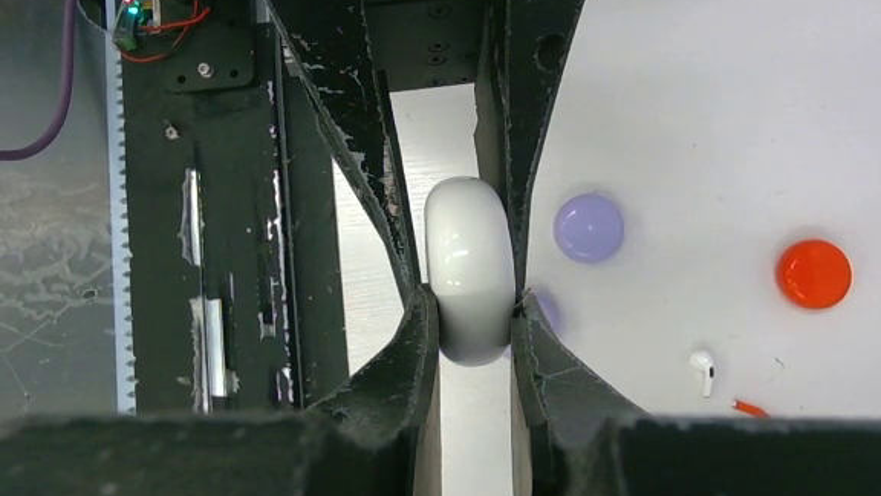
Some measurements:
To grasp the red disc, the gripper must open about five centimetres.
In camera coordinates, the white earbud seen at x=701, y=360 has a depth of forty-two centimetres.
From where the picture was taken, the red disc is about forty-one centimetres away.
